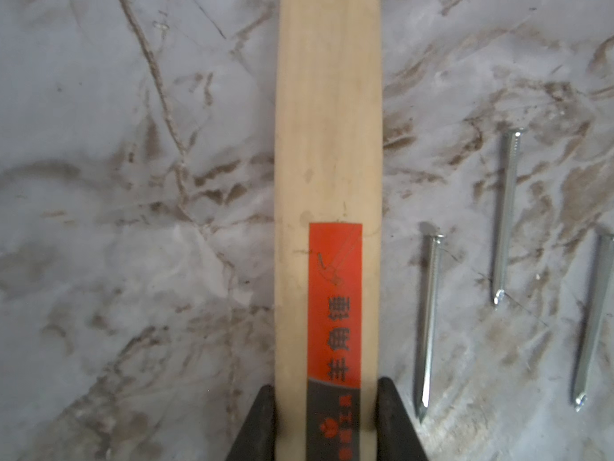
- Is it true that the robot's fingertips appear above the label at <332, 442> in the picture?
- Yes.
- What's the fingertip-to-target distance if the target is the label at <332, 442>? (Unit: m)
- It's 0.021 m.
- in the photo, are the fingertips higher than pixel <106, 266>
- No.
